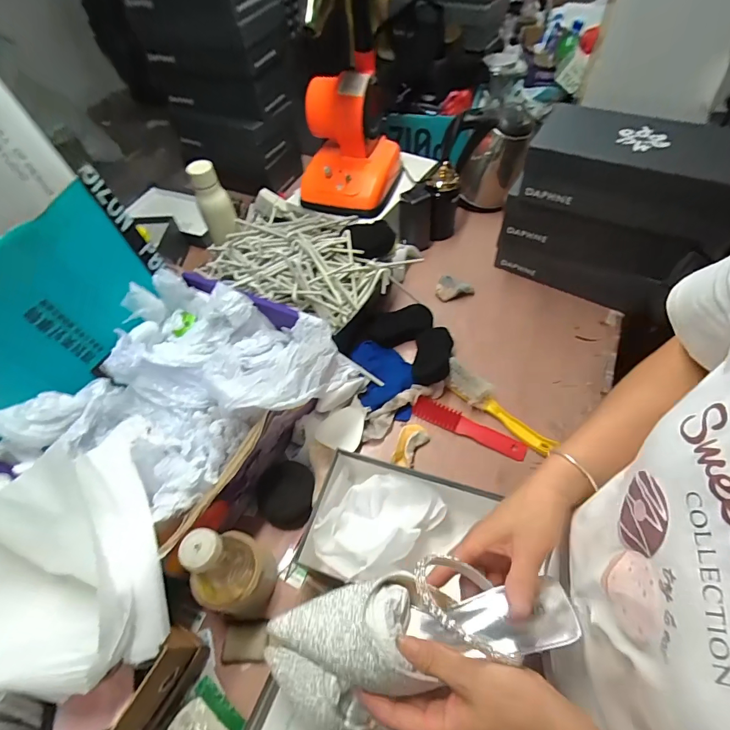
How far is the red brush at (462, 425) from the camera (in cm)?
66.8
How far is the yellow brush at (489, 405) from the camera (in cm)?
67.5
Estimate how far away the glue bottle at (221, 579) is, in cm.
48.8
